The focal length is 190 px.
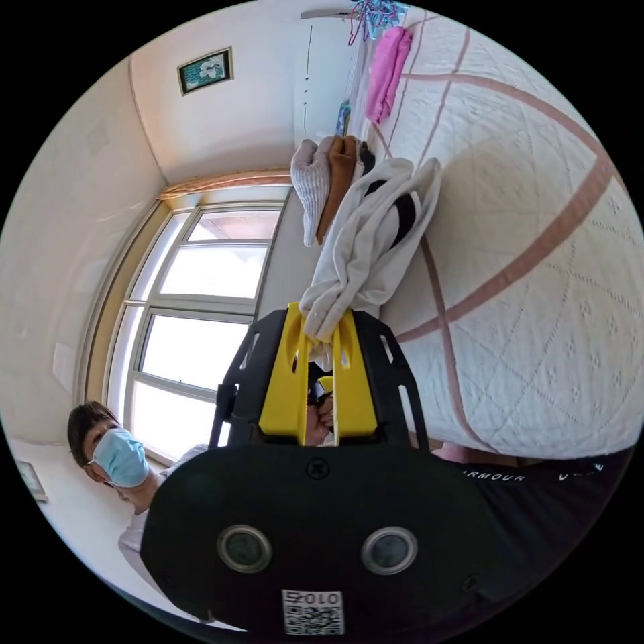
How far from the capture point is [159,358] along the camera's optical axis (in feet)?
4.364

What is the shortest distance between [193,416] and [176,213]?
2643 millimetres

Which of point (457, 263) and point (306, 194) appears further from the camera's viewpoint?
point (306, 194)

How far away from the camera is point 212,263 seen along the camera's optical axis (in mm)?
1631

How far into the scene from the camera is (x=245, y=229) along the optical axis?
1.847 meters

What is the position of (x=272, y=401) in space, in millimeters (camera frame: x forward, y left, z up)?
(67, 18, -27)

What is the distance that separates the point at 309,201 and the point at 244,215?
195.3cm

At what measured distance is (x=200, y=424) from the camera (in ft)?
3.990

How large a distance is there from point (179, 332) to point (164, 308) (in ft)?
1.023

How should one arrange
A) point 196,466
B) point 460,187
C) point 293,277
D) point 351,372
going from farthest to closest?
point 293,277
point 460,187
point 351,372
point 196,466

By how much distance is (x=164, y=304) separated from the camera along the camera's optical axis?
142.9 centimetres

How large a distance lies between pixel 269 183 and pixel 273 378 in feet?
7.329

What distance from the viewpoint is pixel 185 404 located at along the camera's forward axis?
1.248 metres

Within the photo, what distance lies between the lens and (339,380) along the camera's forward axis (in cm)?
7.5

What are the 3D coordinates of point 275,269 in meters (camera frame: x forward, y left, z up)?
(1.397, 0.355, 0.471)

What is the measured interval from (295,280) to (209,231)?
148.6cm

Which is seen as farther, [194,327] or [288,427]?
[194,327]

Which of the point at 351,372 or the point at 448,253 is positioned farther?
the point at 448,253

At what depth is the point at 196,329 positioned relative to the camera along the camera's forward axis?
4.746ft

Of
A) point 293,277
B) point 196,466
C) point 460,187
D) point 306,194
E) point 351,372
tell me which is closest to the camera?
point 196,466

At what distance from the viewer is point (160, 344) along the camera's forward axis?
4.498ft

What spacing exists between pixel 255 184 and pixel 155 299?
158.8cm

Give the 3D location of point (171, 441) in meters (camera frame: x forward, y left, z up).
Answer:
(1.129, 1.287, -0.958)
